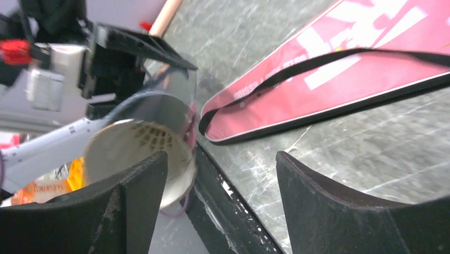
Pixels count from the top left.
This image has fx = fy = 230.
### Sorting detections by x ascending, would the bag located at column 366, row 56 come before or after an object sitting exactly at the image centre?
After.

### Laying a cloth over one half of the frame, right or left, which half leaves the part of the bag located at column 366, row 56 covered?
Right.

